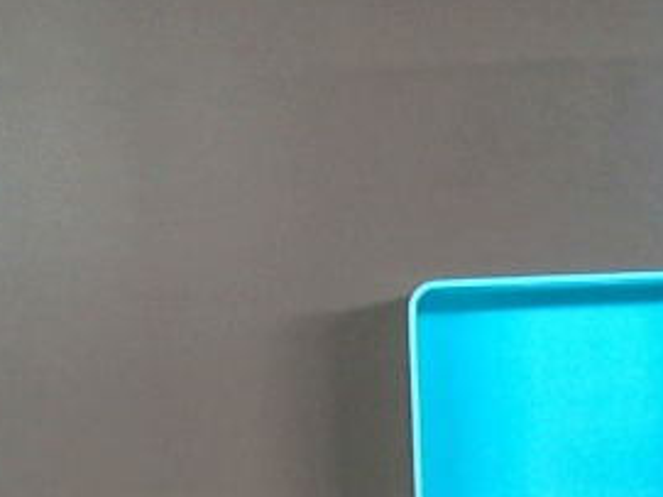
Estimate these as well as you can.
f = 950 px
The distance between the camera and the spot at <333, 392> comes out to 56.1 cm.
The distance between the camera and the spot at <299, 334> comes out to 56.2 cm.
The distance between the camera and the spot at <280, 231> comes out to 56.4 cm.
